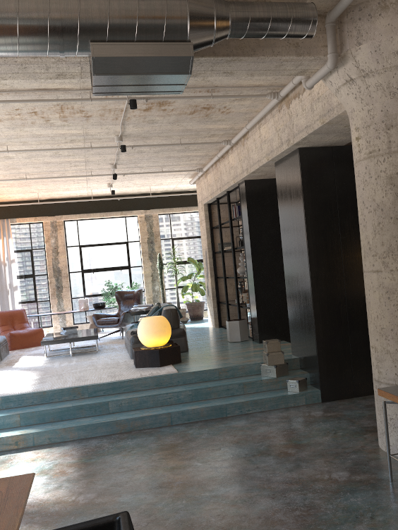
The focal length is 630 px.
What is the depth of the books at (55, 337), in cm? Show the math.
Edge pixels: (44, 337), (67, 337)
Physical size ≈ 39.1 cm
Apparent size = 67 − 44 = 23 px
Depth = focal length × physical size / apparent size = 630 × 39.1 / 23 = 1071.0 cm
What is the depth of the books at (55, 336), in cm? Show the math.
Edge pixels: (44, 337), (68, 336)
Physical size ≈ 39.9 cm
Apparent size = √((68 − 44)² + (337 − 336)²) = 24 px
Depth = focal length × physical size / apparent size = 630 × 39.9 / 24 = 1047.4 cm
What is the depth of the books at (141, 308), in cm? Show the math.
Edge pixels: (130, 309), (150, 309)
Physical size ≈ 38.1 cm
Apparent size = 150 − 130 = 20 px
Depth = focal length × physical size / apparent size = 630 × 38.1 / 20 = 1200.2 cm
